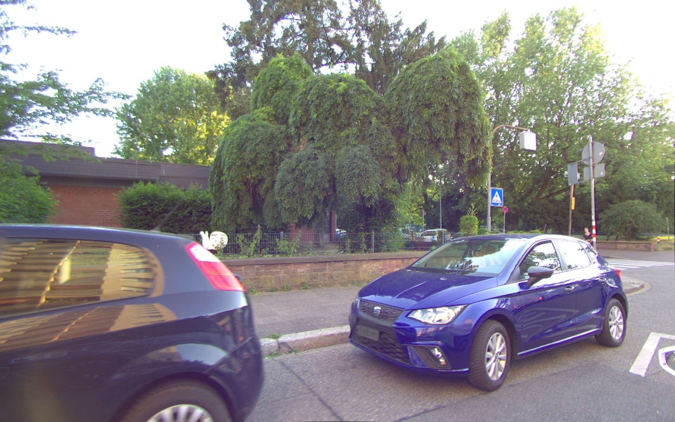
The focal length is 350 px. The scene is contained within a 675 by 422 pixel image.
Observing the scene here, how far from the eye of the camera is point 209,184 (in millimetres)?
10154

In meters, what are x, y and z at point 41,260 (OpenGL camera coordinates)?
(-2.22, -0.33, -2.57)

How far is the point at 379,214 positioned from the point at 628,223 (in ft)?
75.7

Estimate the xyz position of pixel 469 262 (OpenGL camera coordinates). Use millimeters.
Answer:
(1836, -661, -4901)

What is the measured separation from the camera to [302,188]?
831 centimetres

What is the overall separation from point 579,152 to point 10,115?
15217 mm

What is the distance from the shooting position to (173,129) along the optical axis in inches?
1615

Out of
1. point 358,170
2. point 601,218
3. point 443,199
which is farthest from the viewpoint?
point 443,199

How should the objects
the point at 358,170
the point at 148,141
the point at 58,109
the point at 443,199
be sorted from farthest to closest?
the point at 148,141 > the point at 443,199 > the point at 58,109 > the point at 358,170

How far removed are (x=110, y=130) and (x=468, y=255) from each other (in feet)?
171

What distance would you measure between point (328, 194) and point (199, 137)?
126 feet

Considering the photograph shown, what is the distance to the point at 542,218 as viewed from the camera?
27.6m

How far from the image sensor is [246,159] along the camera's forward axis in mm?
9126

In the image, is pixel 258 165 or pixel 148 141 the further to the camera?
pixel 148 141

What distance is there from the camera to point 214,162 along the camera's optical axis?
10.1m

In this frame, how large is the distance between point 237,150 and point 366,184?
3.65 metres

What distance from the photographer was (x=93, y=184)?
14516 mm

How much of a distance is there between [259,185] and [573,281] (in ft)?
24.3

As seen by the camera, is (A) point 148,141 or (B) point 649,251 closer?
(B) point 649,251

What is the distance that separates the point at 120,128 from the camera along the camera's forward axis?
44.9 m

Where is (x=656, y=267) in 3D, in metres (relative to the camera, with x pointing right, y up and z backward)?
(11.92, -1.96, -13.02)

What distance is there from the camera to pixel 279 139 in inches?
361

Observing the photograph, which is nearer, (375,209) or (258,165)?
(258,165)
